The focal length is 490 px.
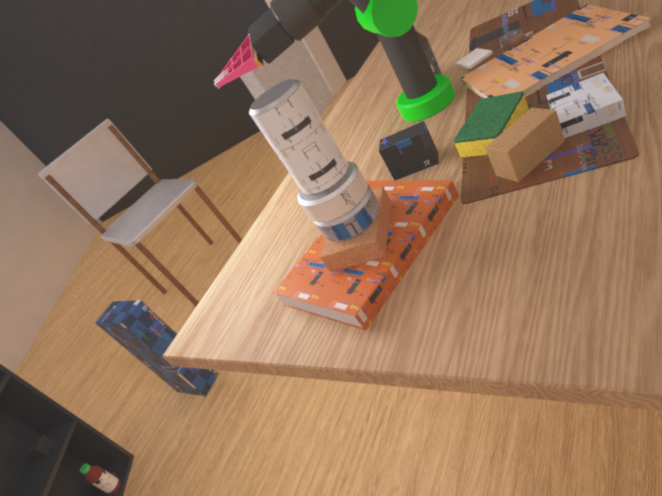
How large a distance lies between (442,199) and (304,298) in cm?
22.0

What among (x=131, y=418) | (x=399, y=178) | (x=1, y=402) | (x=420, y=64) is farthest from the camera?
(x=131, y=418)

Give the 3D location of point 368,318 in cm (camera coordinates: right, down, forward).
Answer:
(4.3, 8.1, 56.8)

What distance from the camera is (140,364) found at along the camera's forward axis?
2273 mm

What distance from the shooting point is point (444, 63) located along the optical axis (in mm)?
1021

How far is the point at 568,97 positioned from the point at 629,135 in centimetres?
10.7

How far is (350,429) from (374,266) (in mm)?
974

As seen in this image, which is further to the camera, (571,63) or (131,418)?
(131,418)

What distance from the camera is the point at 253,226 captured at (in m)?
0.915

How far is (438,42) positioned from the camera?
3.691 ft

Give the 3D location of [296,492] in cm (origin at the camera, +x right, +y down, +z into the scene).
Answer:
(-9.5, 68.0, 137.1)

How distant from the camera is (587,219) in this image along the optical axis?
52.1 centimetres

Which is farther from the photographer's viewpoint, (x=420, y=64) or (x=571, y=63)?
(x=420, y=64)

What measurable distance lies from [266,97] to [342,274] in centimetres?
23.0

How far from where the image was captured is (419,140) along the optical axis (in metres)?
0.726

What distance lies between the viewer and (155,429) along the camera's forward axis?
1880 mm

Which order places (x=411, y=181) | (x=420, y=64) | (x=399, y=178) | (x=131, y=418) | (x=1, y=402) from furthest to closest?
(x=131, y=418), (x=1, y=402), (x=420, y=64), (x=399, y=178), (x=411, y=181)

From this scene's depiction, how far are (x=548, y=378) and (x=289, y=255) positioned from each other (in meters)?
0.448

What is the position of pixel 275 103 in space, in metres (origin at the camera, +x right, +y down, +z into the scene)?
(-0.059, -0.152, 0.520)

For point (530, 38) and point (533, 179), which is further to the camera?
point (530, 38)

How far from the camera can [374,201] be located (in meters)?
0.614

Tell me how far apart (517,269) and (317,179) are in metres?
0.241

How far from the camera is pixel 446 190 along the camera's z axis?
2.113 ft
